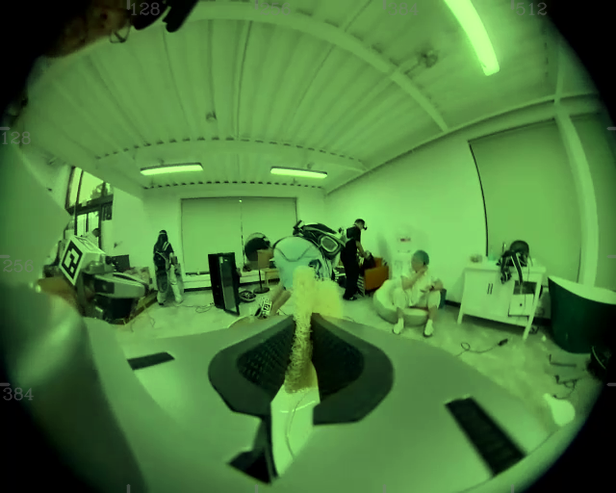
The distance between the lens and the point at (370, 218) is 3.26 m.
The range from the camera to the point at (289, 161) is 2.88 m.
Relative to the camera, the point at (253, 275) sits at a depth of 3.92 m.
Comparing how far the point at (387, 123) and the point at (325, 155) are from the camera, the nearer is the point at (387, 123).
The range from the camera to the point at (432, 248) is 2.01 m.
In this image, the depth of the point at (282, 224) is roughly 4.49 m.
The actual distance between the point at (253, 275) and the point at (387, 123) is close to 4.53 m.
